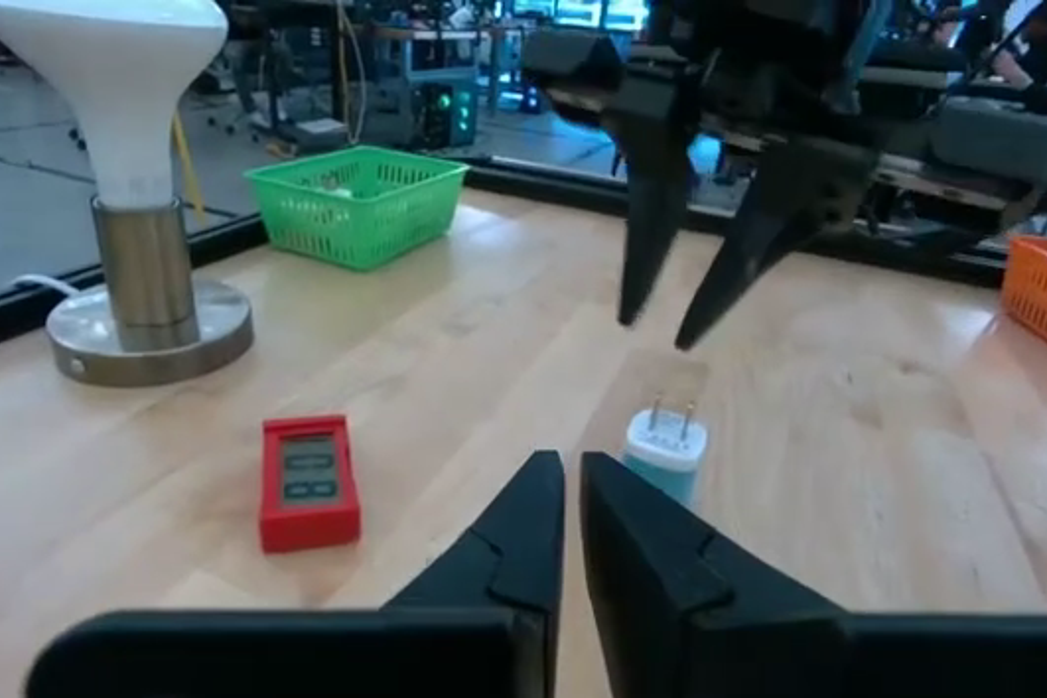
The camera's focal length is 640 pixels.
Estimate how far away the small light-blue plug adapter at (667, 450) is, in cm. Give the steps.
Real span: about 2.8 cm
Opposite edges: (625, 439), (701, 459)
Apparent span = sqrt((701 - 625)^2 + (459 - 439)^2) = 79 px
Distance from the camera = focal length * real span / apparent span = 640 * 2.8 / 79 = 22.7 cm
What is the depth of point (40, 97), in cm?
439.9
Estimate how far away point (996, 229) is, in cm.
20.0
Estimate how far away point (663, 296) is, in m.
0.46
